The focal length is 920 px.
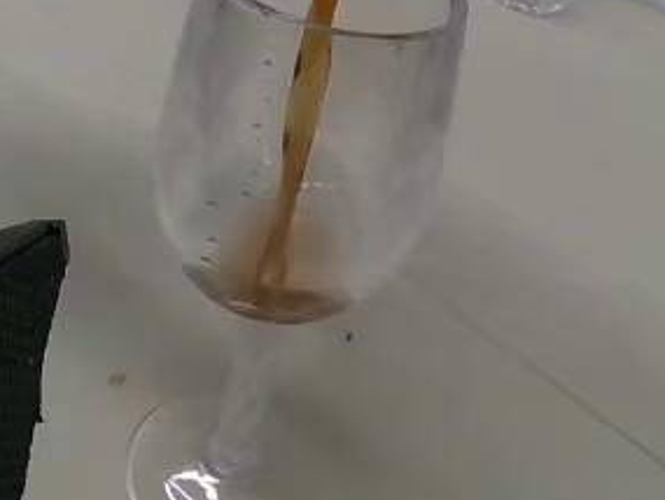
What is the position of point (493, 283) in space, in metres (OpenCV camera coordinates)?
(0.070, 0.014, 0.413)

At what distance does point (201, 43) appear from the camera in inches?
7.45

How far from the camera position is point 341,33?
0.578ft

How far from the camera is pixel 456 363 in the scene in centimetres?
37.1

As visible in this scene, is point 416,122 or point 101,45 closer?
point 416,122

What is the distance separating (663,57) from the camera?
633 mm

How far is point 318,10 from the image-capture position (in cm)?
20.8

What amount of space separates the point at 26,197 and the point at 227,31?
0.753ft

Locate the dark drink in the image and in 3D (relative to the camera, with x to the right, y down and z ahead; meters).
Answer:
[309,78], at (-0.005, -0.034, 0.181)

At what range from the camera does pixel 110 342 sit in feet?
1.10

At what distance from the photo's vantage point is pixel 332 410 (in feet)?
1.11

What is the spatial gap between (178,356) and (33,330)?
0.823ft

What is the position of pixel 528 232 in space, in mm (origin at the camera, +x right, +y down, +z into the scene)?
(93, -9, 447)

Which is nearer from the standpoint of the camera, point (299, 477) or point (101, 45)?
point (299, 477)

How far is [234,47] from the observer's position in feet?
0.60

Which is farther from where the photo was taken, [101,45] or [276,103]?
[101,45]

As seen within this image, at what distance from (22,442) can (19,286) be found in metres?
0.01

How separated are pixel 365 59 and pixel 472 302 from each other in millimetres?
234
